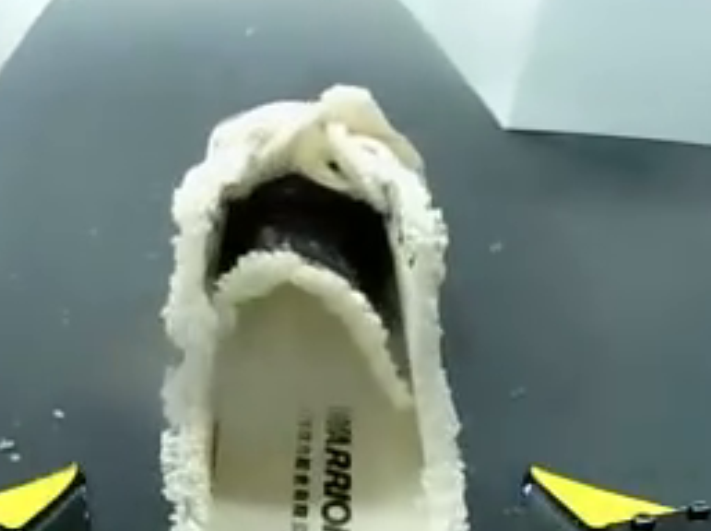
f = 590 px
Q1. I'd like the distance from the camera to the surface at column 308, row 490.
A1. about 163mm

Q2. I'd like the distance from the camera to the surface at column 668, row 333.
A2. about 274mm

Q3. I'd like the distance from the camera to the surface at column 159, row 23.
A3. about 463mm

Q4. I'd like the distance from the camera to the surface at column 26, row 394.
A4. about 200mm

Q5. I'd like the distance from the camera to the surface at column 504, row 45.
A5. about 377mm

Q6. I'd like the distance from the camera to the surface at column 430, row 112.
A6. about 394mm

